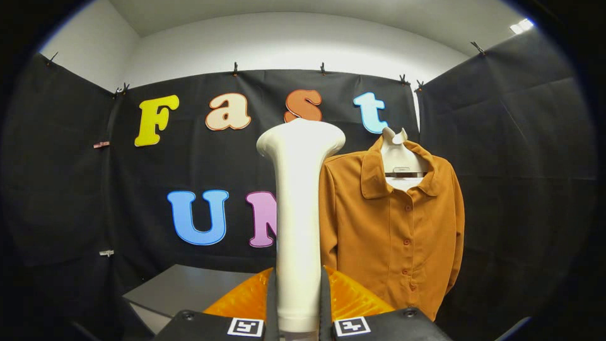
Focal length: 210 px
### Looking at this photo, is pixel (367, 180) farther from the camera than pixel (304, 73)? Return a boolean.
false

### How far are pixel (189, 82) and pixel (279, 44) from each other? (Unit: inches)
25 in

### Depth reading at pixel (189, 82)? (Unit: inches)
37 in

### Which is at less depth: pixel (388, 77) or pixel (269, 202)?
pixel (269, 202)

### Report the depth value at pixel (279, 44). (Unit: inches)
44 in

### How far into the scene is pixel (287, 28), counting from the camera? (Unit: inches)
46 in

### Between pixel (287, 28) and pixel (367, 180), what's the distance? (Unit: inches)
56 in

